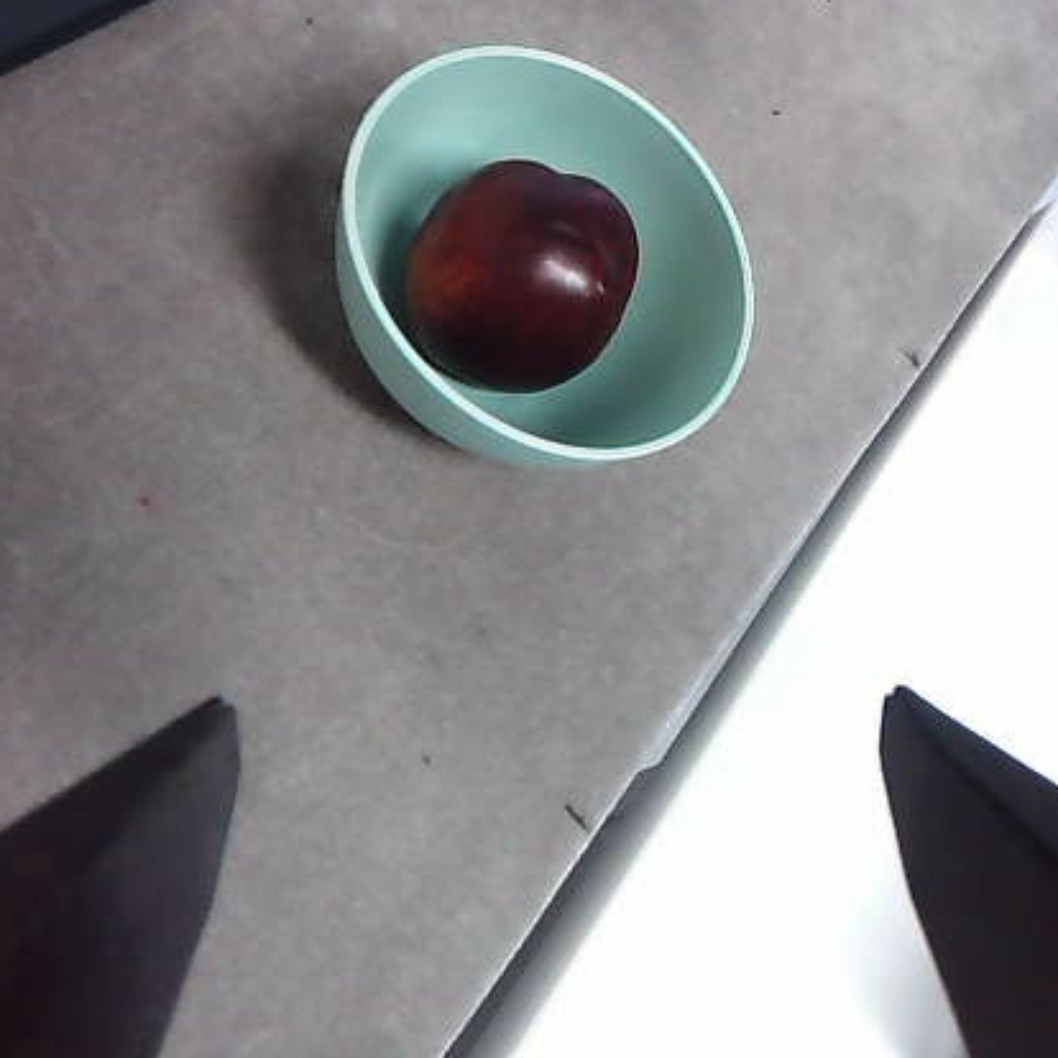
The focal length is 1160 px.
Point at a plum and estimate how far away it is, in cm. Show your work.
Location: (522, 274)
Edges: (482, 385), (554, 169)
Size in pixels = sqrt((554 - 482)**2 + (385 - 169)**2) = 228 px
Real size ~ 6.1 cm
Depth = focal length * real size / size in pixels = 1160 * 6.1 / 228 = 31.0 cm
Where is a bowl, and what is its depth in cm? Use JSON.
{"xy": [686, 379], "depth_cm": 32.9}
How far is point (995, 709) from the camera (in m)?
0.395
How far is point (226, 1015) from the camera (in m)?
0.264
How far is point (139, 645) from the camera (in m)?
0.280
